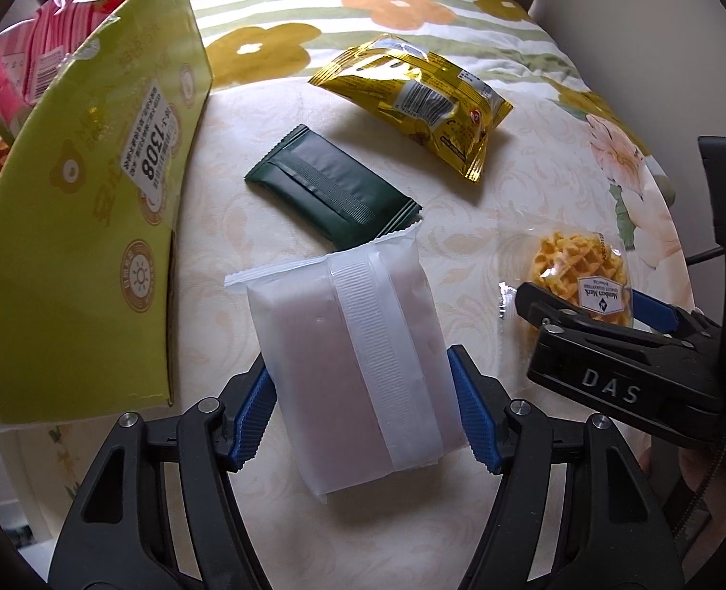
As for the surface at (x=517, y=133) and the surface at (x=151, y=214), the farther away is the surface at (x=517, y=133).
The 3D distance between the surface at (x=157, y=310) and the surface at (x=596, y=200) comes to 0.290 m.
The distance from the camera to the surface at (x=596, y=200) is 0.162 m.
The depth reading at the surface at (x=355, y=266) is 0.098 m.
